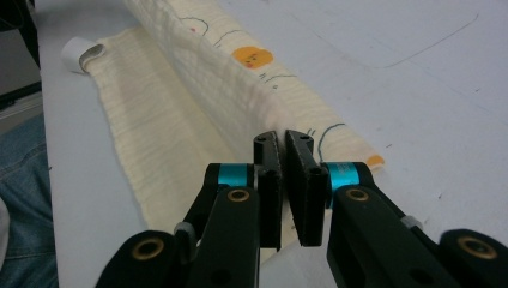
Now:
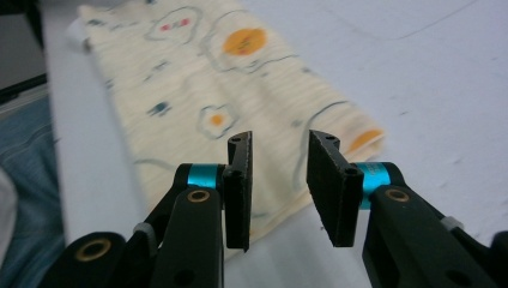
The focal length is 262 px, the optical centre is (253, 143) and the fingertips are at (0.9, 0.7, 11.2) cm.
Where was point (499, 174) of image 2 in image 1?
[481, 210]
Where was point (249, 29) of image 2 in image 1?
[256, 48]
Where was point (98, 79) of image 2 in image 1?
[96, 102]
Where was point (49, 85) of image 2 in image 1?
[45, 109]
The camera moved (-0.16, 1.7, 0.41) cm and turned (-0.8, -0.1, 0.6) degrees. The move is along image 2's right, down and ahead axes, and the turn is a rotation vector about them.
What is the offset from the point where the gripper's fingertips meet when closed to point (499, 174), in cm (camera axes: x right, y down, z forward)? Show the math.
In image 1: (481, 210)
Lens distortion: small
Without the rotation = (481, 210) rotated by (0.8, 0.1, -0.6) degrees = (482, 204)
Shift in y = 204 - 174 = 30 px
Pixels from centre = 204 - 143 = 61 px
Depth = (focal length · move down - pixels from centre · move ahead) / shift = (262 · 1.7 - 61 · 0.41) / 30 = (445.4 - 25.01) / 30 = 420.39 / 30 = 14.0 cm
Right of the camera ≈ 13.3 cm
Down from the camera ≈ 1.7 cm
From the fingertips = (right, down, depth) - fingertips = (13.3, 1.7, 14.0) - (0.9, 0.7, 11.2) = (12.4, 1.0, 2.8) cm
Would closing now pinch that exact spot? no
